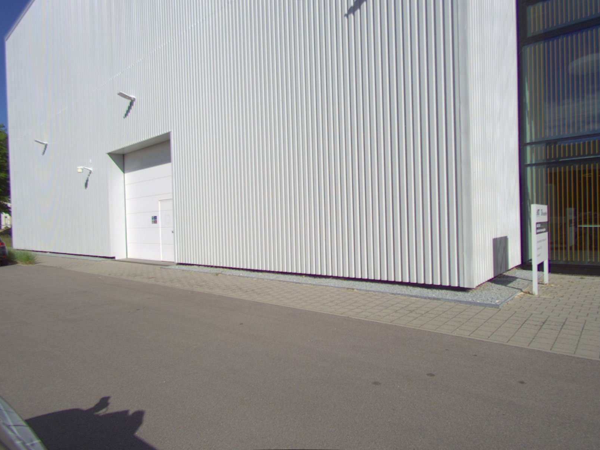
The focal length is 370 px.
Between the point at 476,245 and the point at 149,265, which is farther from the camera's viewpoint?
the point at 149,265

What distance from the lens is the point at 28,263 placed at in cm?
1520

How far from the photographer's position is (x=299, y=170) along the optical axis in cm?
865

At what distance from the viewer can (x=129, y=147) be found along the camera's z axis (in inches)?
576

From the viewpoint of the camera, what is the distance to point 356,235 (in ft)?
25.2

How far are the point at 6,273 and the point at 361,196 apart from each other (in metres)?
12.8

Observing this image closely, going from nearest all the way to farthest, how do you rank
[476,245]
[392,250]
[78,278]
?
1. [476,245]
2. [392,250]
3. [78,278]

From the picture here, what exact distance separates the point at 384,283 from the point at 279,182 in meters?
3.47

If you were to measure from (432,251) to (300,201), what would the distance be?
128 inches

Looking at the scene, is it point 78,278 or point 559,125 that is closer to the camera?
point 559,125

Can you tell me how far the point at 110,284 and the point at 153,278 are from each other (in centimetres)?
105

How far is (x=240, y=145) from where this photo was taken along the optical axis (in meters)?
9.97

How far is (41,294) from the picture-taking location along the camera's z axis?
8.53m

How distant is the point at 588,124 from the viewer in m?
8.16

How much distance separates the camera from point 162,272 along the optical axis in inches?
431

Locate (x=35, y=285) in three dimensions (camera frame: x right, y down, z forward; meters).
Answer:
(-7.05, 1.57, 9.95)

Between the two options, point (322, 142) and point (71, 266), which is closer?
point (322, 142)

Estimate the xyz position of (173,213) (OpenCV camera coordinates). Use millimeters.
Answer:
(-4576, -413, 13518)

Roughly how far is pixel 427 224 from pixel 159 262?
10.6 meters

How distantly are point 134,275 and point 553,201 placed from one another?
36.0ft

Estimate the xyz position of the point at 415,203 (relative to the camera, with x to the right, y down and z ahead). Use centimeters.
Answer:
(211, -39, 684)

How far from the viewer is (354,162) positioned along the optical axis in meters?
7.74

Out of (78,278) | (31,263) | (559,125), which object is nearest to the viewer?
(559,125)
